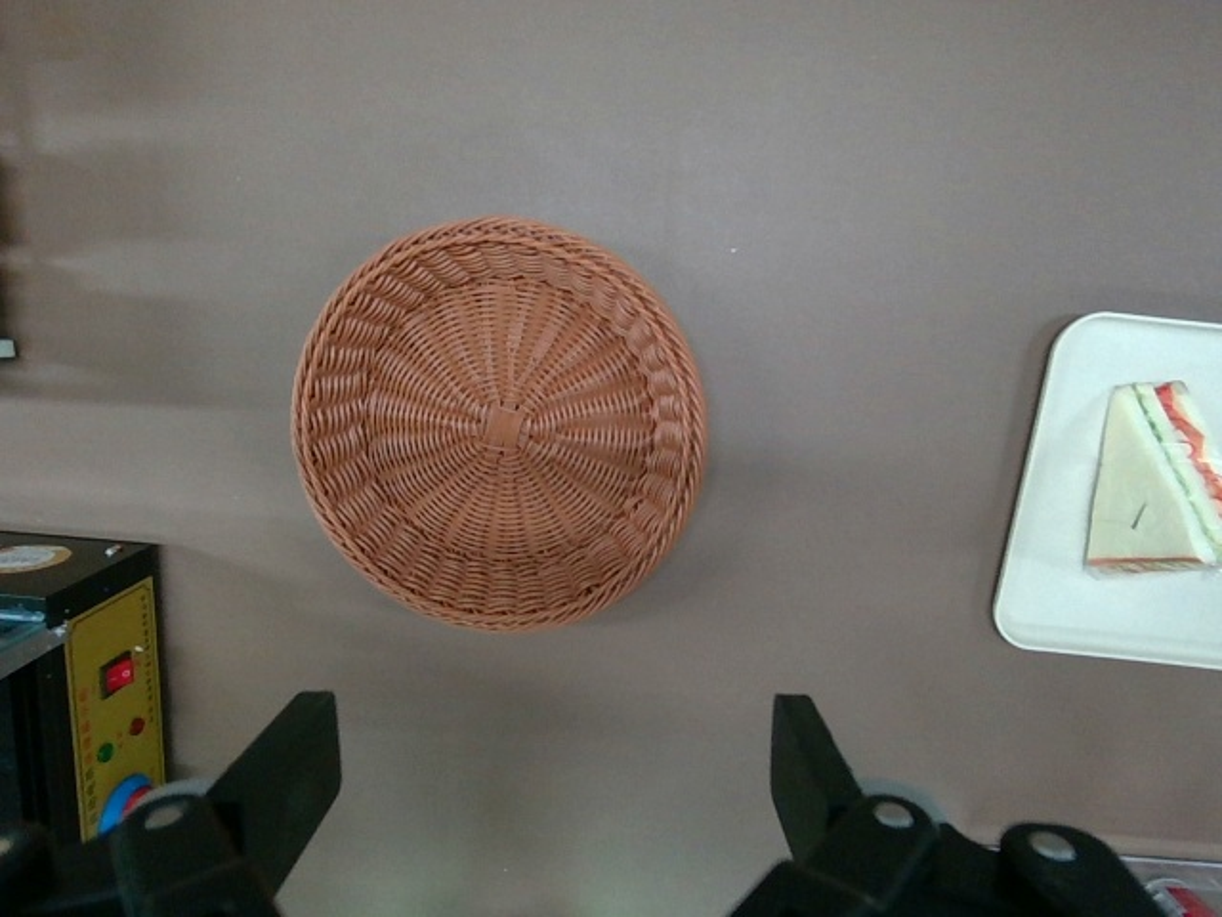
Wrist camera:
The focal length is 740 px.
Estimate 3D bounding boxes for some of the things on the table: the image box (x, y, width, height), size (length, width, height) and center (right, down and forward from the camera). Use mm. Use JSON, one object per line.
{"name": "brown wicker basket", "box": [292, 218, 414, 412], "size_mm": [283, 281, 57], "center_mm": [-79, -21, 545]}

